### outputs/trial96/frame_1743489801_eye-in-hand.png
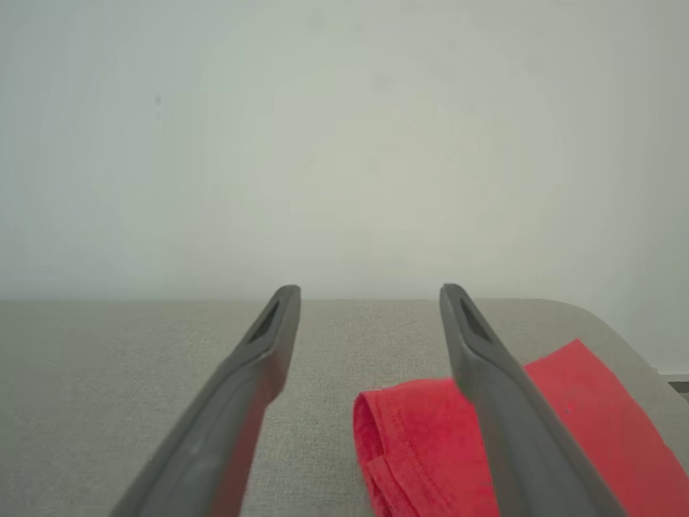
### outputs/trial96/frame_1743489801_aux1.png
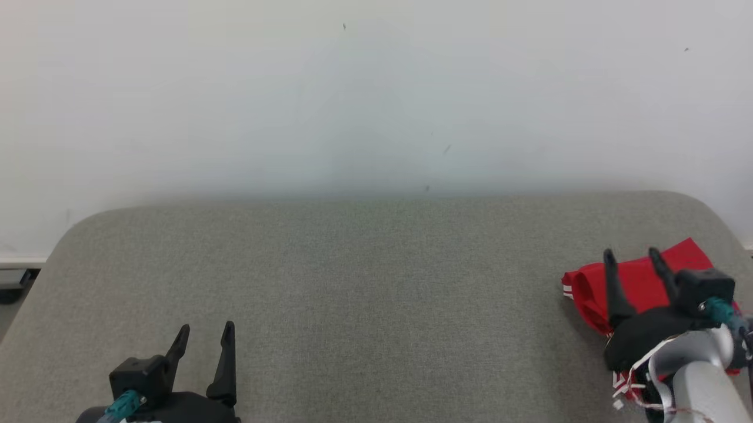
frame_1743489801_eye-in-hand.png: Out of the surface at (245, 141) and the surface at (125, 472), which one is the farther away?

the surface at (245, 141)

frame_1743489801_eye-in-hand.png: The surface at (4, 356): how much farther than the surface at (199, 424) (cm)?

30.6 cm

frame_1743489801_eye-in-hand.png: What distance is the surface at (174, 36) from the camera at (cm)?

47.5 cm

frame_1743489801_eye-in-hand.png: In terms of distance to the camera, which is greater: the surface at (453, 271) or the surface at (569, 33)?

the surface at (453, 271)

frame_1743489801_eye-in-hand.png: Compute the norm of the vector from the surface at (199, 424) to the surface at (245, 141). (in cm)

52.0 cm

